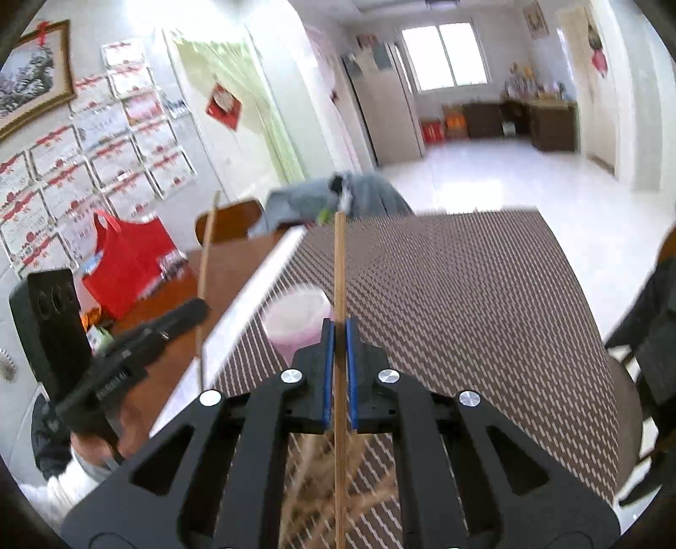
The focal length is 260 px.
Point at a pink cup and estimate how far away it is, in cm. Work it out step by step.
Location: (294, 319)
Opposite edges: (270, 342), (327, 298)
Size in the image = √((327 - 270)² + (342 - 298)²) = 72 px
True size ≈ 8.0 cm
Distance = focal length × true size / size in the image = 260 × 8.0 / 72 = 28.9 cm
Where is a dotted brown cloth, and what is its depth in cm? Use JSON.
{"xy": [477, 302], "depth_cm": 35.1}
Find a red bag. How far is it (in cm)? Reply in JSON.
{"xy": [132, 250], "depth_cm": 75.1}
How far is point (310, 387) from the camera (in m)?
0.078
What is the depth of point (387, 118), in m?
3.154
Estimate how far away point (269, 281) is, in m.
0.568
